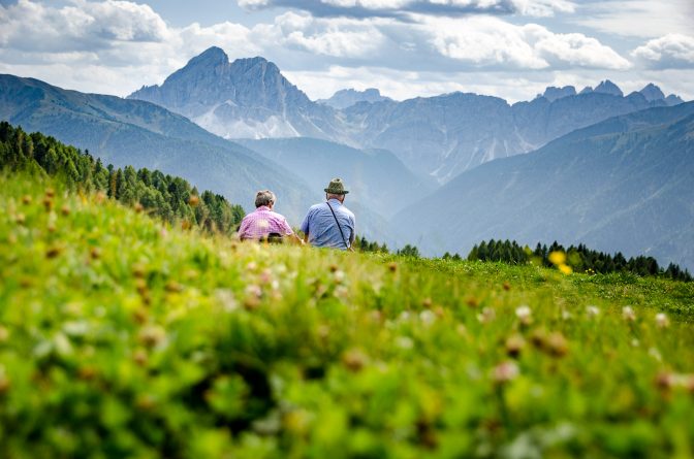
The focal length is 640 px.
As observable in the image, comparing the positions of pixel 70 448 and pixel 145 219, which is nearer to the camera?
pixel 70 448

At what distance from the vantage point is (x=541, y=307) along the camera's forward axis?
6.73m

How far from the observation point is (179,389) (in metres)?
3.65

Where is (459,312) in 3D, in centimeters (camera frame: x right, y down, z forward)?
(106, 78, 611)

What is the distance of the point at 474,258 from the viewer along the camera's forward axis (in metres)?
24.3

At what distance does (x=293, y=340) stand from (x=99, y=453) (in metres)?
1.49

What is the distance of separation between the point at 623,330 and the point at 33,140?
7804 cm

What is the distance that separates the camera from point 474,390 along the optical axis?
3553 millimetres

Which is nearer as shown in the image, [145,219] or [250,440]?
[250,440]

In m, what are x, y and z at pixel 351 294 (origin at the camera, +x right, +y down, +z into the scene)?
(0.04, 0.62, 6.13)

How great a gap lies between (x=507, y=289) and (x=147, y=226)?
4.09m

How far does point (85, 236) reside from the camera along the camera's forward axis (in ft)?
21.1

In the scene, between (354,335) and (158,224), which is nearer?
(354,335)

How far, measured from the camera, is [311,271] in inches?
264

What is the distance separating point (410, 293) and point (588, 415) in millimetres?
3071

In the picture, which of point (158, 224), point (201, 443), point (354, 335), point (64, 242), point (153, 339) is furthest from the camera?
point (158, 224)

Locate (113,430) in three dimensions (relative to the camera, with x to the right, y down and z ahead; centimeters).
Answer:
(-123, 106, 339)

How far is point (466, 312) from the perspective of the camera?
19.7ft

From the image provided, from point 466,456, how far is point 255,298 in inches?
108

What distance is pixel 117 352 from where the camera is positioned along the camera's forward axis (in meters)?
3.69

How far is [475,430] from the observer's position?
339 centimetres

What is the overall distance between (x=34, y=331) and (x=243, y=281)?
2.34 m

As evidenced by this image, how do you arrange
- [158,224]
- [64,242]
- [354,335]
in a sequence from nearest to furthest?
1. [354,335]
2. [64,242]
3. [158,224]
